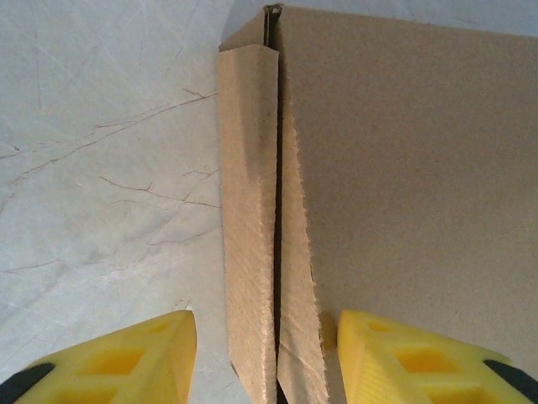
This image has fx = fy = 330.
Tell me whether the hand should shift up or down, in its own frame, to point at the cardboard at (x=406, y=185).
Up.
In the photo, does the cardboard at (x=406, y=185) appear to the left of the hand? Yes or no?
No.
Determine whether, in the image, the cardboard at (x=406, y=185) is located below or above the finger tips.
Above.
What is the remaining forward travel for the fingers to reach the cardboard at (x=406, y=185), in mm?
39 millimetres.
